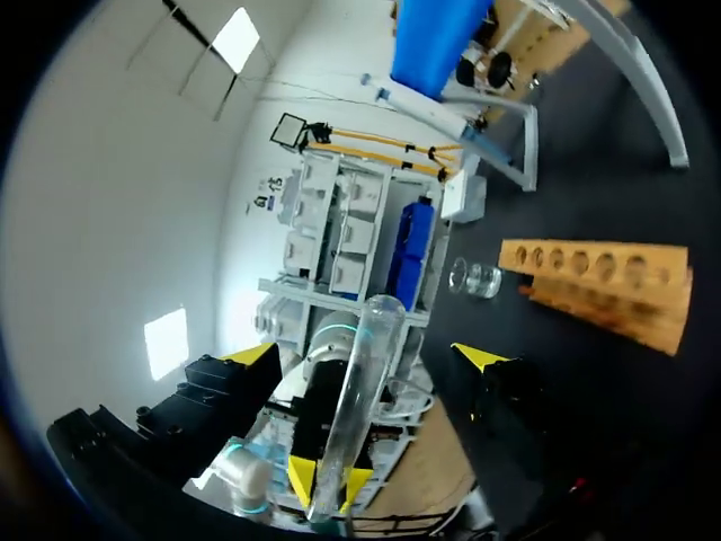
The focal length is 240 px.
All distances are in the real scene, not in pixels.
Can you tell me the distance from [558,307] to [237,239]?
2.73 m

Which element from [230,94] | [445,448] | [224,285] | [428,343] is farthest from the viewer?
[224,285]

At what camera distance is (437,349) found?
604 millimetres

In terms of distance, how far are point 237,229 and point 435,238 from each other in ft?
6.82

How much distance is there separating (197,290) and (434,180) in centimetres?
257.2

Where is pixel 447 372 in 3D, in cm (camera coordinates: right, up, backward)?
(19.6, -26.0, -49.9)

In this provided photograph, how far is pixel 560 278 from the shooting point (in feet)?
0.52

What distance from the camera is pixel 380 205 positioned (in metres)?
1.76

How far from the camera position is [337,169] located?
1731 mm

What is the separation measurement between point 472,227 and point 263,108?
9.174 ft

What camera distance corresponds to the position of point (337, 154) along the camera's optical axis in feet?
5.59

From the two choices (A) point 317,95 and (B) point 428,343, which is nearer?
(B) point 428,343

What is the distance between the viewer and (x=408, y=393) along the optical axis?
2054mm

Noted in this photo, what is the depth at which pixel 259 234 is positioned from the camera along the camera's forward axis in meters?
2.36

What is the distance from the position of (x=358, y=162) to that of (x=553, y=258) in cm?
218.0

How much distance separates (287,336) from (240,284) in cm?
95.0

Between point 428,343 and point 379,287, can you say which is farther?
point 379,287

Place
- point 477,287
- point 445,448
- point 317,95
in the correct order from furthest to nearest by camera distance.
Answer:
point 317,95 > point 445,448 > point 477,287

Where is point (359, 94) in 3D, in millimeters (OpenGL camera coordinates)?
(-59, 1882, -2171)

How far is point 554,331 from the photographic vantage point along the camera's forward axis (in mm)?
223

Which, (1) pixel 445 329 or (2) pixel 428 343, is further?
(2) pixel 428 343

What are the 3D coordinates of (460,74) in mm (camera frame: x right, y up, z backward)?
(682, 1350, -1207)

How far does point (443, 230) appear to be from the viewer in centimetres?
213.4
